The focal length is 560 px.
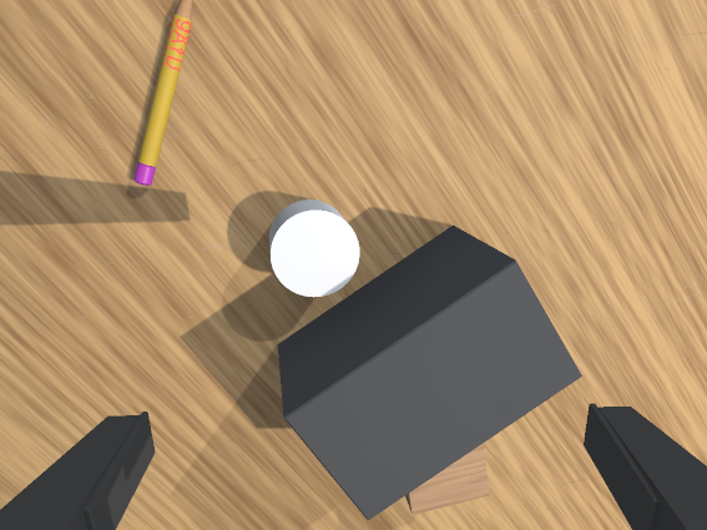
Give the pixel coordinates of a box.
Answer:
(420, 368)

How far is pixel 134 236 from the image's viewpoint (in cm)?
28.0

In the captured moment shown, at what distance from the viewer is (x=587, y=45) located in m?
0.292

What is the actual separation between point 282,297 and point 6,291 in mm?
137

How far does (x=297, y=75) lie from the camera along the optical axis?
273 mm

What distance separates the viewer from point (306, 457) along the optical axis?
0.328m

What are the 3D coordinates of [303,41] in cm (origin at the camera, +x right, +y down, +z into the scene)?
(-2.4, -10.8, 26.9)

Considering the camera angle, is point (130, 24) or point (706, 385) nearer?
point (130, 24)

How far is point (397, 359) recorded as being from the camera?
23.2 centimetres

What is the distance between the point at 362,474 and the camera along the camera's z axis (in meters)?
0.244

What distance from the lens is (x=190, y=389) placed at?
30.5 cm

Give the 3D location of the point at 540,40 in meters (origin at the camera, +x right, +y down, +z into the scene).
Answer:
(0.097, -0.116, 0.288)

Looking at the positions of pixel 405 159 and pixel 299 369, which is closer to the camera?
pixel 299 369

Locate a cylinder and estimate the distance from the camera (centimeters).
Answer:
[313, 248], 26.2 centimeters

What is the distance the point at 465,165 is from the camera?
298 millimetres

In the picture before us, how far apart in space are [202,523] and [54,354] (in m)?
0.131

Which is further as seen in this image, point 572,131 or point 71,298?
point 572,131

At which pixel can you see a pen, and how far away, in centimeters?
[165, 87], 25.6 centimeters

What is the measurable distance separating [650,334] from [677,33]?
0.174 m
